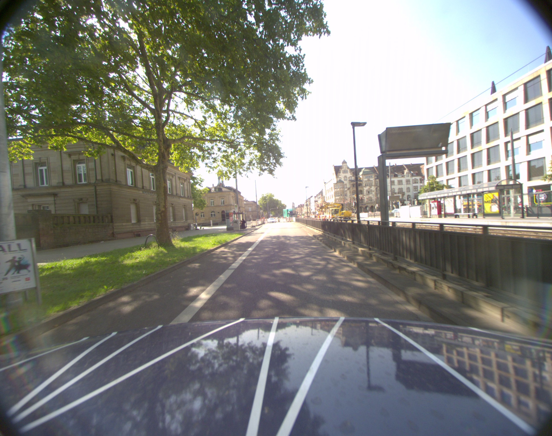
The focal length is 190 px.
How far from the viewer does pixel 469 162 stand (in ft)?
120

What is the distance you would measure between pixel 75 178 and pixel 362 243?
80.7 feet

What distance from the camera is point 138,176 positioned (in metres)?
21.3

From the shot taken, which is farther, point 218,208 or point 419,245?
point 218,208

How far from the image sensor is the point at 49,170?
701 inches

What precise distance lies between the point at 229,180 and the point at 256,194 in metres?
41.1

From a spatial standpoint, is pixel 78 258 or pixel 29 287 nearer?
pixel 29 287

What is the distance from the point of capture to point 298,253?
8639 mm

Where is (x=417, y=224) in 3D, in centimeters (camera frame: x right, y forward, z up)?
(1374, 1903, -41)

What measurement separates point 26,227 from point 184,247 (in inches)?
399

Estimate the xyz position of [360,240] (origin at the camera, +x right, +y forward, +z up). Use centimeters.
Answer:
(290, 672, -69)

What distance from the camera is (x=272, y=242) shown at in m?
12.6

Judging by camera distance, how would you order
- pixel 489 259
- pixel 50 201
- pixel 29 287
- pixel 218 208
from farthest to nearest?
pixel 218 208 → pixel 50 201 → pixel 29 287 → pixel 489 259

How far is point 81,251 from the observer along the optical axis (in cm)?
1214

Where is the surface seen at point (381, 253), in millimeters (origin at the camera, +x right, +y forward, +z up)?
(2862, 5304, -911)

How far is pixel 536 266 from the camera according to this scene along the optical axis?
6.61 ft

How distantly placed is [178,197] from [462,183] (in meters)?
52.6

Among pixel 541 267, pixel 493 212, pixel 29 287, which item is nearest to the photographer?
pixel 541 267

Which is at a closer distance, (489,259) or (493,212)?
(489,259)

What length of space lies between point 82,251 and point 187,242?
5.84m

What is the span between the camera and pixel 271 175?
1460cm

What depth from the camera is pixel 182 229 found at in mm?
29434

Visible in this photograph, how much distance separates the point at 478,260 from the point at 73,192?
2618 cm
